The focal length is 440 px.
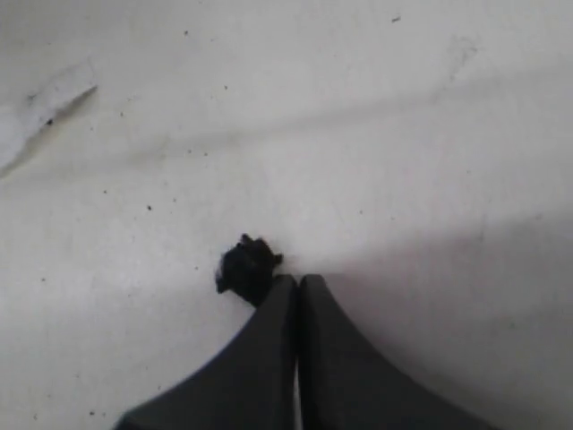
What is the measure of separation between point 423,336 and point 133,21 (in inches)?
5.33

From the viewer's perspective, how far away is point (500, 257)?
0.13m

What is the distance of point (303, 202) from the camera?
5.37 inches

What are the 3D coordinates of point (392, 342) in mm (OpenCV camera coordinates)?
(31, 41, 127)

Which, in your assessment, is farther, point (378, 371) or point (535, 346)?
point (535, 346)

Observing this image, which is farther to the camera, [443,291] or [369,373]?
[443,291]

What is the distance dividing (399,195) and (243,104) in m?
0.06

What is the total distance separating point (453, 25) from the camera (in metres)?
0.15

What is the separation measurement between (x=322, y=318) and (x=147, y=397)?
0.07 metres

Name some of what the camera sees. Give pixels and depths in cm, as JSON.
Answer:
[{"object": "white scrap", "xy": [36, 107], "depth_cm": 14.2}, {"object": "frayed knot", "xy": [246, 266], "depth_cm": 12.4}]

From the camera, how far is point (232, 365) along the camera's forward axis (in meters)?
0.07

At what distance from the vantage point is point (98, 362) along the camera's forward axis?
12.8 centimetres

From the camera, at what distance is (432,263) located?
131 millimetres

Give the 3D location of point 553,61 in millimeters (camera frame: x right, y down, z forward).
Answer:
(87, -44, 145)

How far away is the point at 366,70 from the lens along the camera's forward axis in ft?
0.47

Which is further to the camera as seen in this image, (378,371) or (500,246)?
(500,246)

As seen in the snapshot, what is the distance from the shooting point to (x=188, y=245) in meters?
0.13

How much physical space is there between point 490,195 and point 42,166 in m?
0.14
